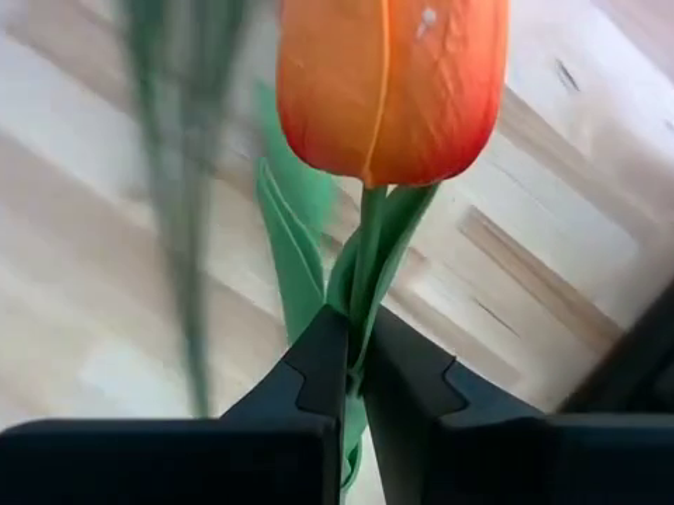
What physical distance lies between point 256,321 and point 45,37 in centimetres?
13.5

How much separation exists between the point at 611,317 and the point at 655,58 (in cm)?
10.9

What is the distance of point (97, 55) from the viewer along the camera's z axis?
0.542 feet

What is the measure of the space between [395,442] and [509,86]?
15.7 cm

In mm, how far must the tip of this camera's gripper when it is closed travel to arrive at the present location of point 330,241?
76

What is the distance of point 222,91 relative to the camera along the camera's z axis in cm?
17.2

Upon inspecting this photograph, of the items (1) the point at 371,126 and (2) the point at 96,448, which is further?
(1) the point at 371,126

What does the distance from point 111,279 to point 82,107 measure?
0.224ft

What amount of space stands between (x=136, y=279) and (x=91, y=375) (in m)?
0.048

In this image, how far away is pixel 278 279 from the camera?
0.184 m

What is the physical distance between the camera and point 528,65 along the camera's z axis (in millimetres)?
182

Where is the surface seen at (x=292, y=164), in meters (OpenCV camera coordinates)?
(-0.017, -0.034, 0.177)

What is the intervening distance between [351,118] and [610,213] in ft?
0.537

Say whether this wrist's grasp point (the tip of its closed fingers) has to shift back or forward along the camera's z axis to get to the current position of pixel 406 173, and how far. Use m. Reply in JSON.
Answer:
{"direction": "back", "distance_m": 0.026}

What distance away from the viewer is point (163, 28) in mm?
165

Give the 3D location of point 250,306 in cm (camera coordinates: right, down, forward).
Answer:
(-3.6, 2.3, 19.0)

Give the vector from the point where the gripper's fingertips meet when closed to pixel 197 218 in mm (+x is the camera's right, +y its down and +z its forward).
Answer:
(-62, -31, 71)

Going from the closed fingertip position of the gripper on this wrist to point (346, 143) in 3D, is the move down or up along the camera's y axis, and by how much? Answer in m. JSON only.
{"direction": "up", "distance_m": 0.037}

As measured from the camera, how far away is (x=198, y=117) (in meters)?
0.173

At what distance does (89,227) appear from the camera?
0.178 m

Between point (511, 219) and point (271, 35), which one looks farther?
point (511, 219)

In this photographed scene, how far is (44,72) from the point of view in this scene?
0.164 metres

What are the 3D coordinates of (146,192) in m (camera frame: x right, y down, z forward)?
(-0.075, -0.024, 0.177)

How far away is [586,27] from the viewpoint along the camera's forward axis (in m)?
0.181

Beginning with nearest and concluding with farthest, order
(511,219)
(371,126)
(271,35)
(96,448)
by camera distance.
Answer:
(96,448), (371,126), (271,35), (511,219)

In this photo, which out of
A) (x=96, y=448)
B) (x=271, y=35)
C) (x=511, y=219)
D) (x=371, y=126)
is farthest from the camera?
(x=511, y=219)

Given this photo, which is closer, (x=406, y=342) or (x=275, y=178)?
(x=406, y=342)
